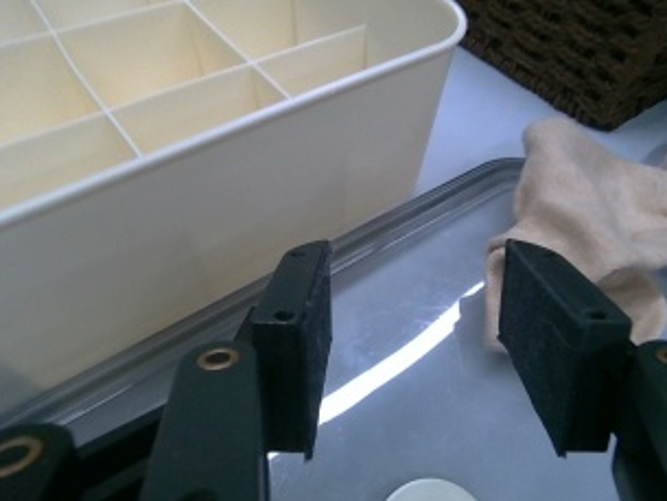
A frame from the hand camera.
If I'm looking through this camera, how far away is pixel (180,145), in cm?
11.9 cm

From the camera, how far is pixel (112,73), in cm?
22.6 cm

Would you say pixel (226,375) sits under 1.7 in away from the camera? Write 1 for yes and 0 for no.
0

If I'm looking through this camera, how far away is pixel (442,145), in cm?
23.6 cm

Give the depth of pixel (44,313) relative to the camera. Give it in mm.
131 mm

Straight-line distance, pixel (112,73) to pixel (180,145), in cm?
13.6 cm

